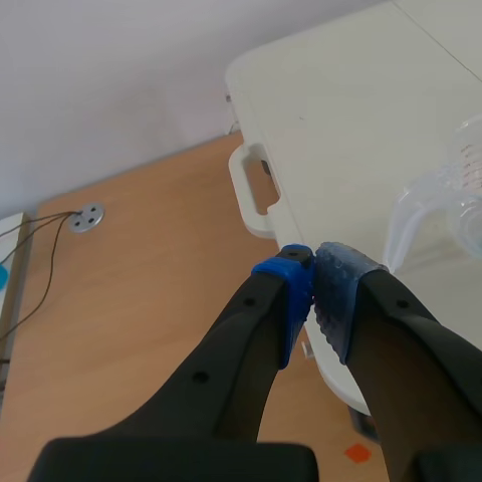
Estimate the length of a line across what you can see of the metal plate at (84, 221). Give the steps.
Physical size ≈ 7.4 cm
Edges: (71, 230), (102, 206)
Apparent size = sqrt((102 - 71)^2 + (230 - 206)^2) = 39 px
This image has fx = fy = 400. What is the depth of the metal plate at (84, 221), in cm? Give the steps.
Depth = focal length * physical size / apparent size = 400 * 7.4 / 39 = 75.9 cm
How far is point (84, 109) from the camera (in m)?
0.719
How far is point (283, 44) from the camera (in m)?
0.570
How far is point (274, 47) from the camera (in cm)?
57.0
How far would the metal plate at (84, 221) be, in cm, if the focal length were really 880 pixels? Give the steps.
Depth = focal length * physical size / apparent size = 880 * 7.4 / 39 = 167.0 cm
